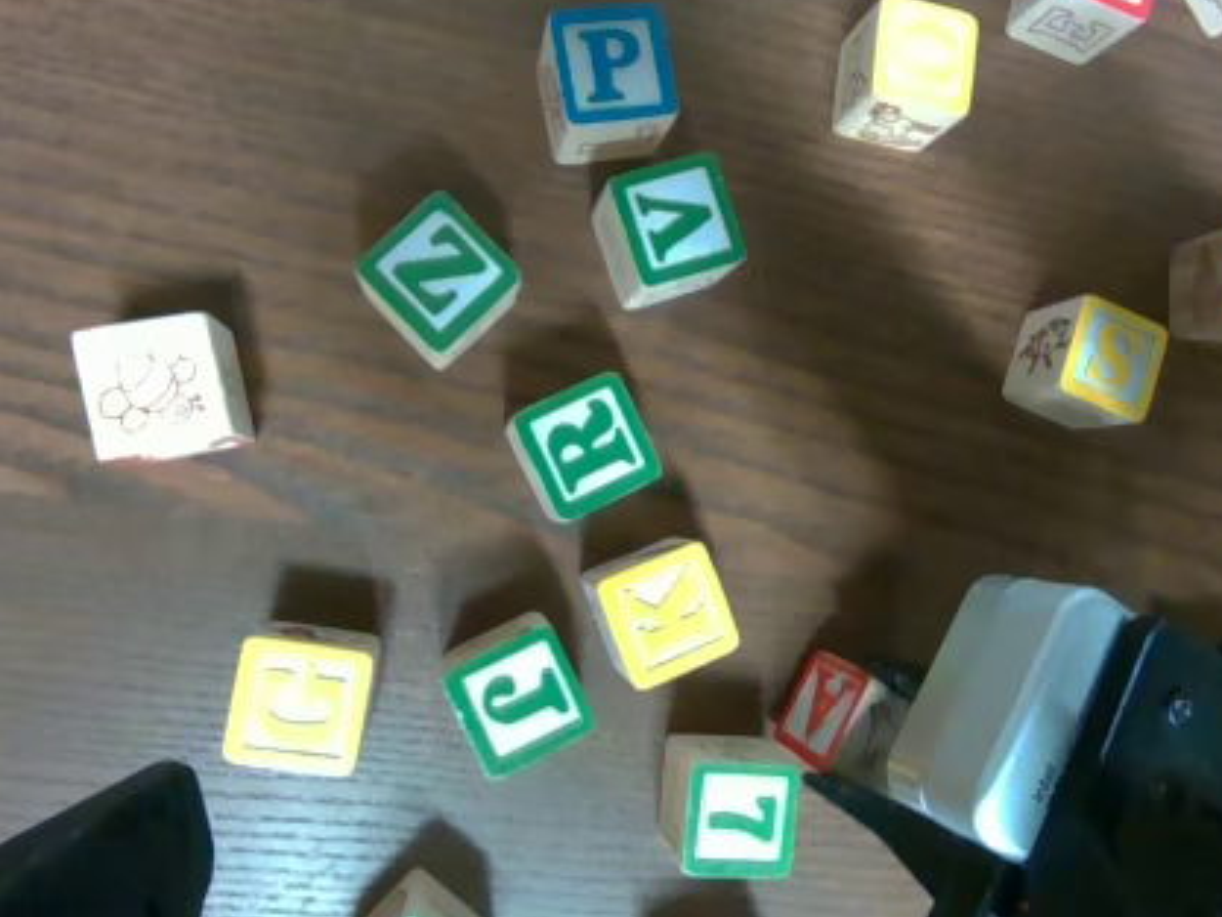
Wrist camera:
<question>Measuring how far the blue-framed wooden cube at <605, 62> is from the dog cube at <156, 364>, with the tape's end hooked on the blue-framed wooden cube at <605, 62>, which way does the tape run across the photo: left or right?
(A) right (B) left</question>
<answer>(B) left</answer>
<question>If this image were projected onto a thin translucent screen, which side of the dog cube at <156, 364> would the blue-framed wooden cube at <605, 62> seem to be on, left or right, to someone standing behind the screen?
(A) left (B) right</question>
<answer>(A) left</answer>
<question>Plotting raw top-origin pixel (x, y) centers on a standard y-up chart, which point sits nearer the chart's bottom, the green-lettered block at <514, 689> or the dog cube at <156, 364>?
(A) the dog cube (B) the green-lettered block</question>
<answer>(A) the dog cube</answer>
